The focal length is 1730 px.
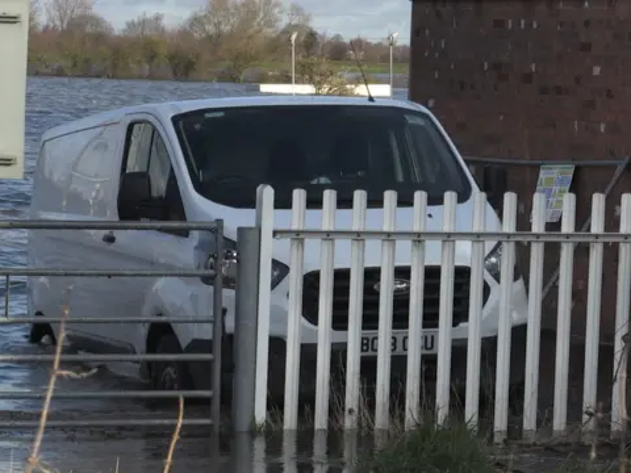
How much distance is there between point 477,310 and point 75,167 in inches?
155

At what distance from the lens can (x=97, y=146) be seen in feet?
38.3

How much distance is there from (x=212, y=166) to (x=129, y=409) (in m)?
1.65

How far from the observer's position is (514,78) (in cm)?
1446

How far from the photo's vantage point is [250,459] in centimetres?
850

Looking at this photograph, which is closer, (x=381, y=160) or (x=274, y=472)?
(x=274, y=472)

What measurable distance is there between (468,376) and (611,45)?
4.83 metres

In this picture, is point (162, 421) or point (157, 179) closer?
point (162, 421)

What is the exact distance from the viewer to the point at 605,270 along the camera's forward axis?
530 inches

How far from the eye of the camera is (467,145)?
49.7 feet

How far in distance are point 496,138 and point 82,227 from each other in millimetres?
6592

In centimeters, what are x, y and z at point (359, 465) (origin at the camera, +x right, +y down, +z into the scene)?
(21, 108, 813)

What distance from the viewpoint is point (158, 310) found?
10037 mm

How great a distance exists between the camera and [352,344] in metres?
9.12

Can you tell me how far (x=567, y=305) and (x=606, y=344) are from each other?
375cm

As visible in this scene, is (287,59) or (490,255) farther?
(287,59)

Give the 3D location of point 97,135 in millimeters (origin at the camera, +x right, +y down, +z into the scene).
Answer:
(-1479, -684, 11744)

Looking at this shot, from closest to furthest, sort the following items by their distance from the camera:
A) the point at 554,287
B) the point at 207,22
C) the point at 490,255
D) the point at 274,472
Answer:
the point at 274,472 < the point at 490,255 < the point at 554,287 < the point at 207,22

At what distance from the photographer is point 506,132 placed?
47.8ft

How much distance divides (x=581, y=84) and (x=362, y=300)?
16.9 feet

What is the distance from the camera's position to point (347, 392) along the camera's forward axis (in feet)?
30.0

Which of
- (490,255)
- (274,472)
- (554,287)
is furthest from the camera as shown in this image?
(554,287)

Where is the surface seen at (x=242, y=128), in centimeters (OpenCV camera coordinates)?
(-45, -67, 1061)
